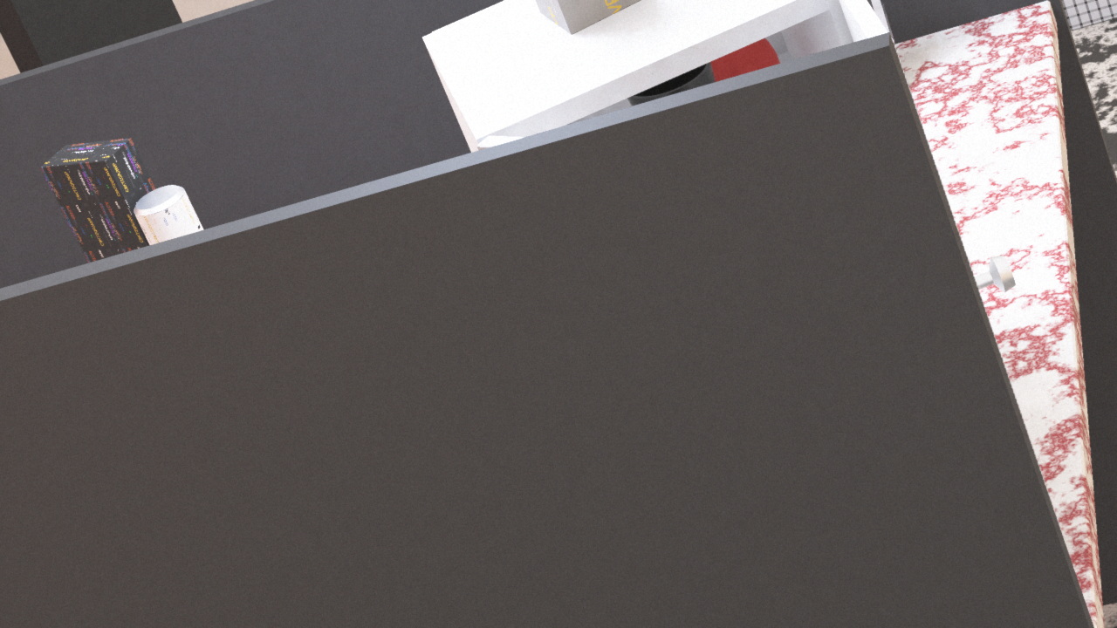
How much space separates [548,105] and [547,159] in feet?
0.94

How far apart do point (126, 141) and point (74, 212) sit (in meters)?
0.10

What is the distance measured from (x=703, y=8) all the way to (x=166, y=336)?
1.629 ft

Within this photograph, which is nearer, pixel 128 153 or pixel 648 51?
pixel 648 51

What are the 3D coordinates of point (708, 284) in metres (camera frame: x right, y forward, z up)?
(0.095, 1.781, 0.018)

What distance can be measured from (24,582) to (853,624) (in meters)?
0.57

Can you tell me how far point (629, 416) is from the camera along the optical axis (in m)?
1.84

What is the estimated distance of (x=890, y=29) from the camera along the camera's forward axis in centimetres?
285.5

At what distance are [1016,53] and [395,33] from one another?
671mm

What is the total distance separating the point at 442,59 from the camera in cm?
218.8

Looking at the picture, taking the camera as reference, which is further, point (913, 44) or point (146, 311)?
point (913, 44)

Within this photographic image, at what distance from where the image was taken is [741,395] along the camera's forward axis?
181.9 centimetres

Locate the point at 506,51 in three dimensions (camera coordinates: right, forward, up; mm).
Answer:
(-40, 2156, 201)

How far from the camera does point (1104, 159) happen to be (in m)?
3.02

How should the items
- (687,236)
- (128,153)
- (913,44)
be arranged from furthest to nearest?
(913,44) → (128,153) → (687,236)

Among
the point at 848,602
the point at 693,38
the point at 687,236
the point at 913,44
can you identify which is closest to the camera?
the point at 687,236

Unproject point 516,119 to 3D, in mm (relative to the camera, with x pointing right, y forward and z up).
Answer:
(-31, 2030, 140)

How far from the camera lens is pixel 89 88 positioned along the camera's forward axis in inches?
123.25

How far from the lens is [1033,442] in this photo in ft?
7.30

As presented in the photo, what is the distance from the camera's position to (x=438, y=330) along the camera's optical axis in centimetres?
182.2

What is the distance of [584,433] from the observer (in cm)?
184.8

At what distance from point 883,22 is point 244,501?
116.3 cm

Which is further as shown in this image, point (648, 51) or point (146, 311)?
point (648, 51)
